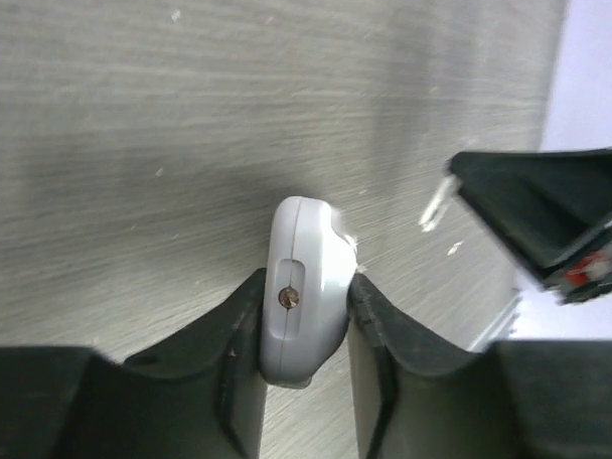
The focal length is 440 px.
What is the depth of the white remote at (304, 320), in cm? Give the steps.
True size ≈ 5.4 cm
Edge pixels: (296, 389), (319, 200)
Size in the image = √((319 - 296)² + (389 - 200)²) = 190 px
Distance from the camera = focal length × true size / size in the image = 440 × 5.4 / 190 = 12.5 cm
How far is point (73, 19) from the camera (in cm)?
12.3
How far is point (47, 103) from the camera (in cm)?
12.2
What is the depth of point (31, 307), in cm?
13.0
